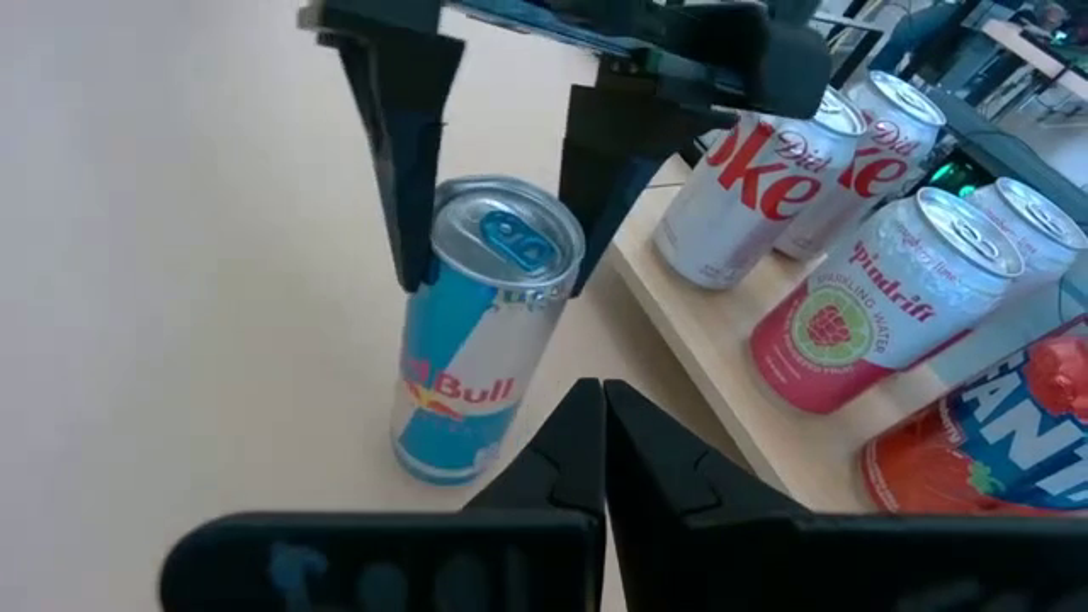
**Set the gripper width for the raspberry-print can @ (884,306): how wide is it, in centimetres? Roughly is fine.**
Roughly 7 centimetres.

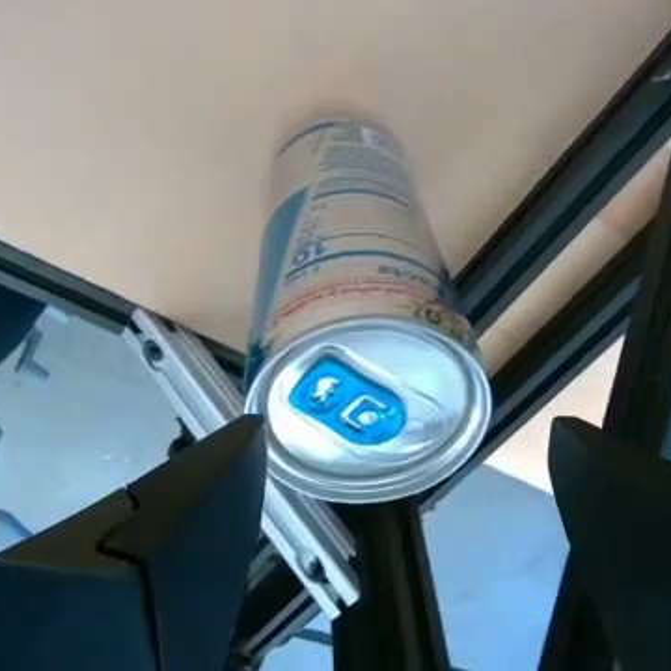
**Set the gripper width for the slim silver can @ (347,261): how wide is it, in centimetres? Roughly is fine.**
Roughly 5 centimetres.

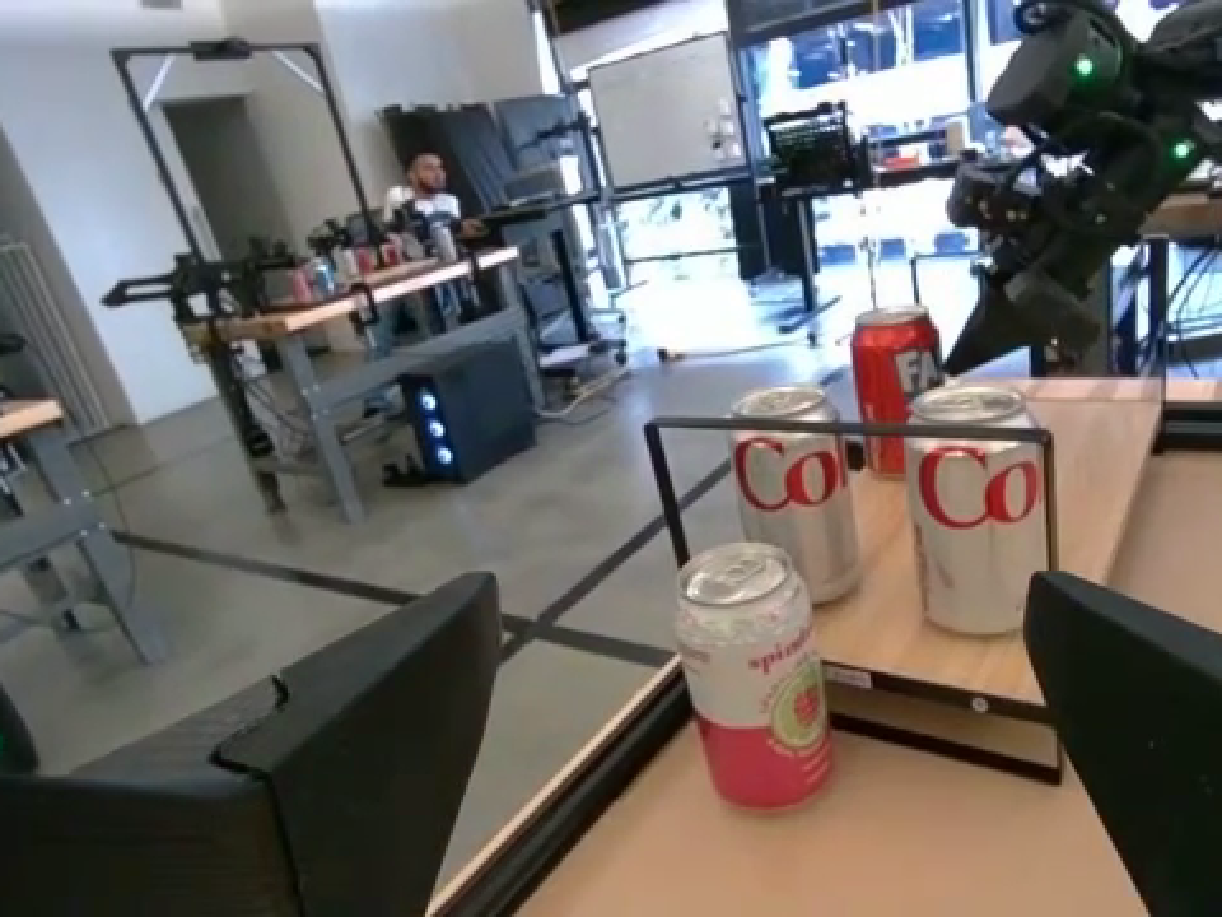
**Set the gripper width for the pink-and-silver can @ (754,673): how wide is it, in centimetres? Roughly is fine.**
Roughly 6 centimetres.

